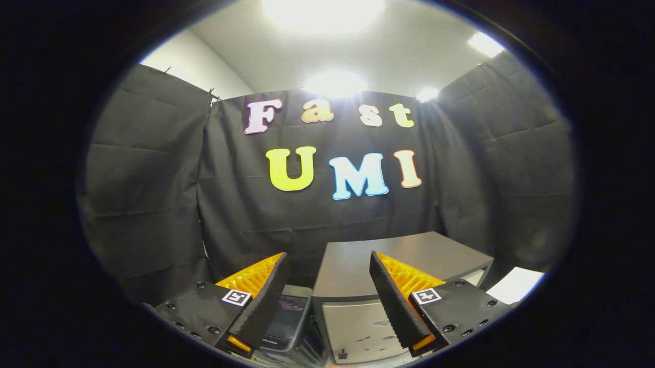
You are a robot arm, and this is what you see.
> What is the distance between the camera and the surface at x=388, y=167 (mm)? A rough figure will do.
1053 millimeters
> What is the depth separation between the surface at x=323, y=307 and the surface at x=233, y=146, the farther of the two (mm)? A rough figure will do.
708 millimeters
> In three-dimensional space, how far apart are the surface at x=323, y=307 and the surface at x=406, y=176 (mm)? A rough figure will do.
1021 millimeters
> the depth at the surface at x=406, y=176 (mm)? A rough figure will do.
1042 millimeters
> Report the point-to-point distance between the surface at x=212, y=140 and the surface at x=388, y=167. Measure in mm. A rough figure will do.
1221 millimeters
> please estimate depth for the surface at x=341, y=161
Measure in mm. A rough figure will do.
1050 millimeters
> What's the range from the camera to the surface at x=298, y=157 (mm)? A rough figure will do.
1044 millimeters
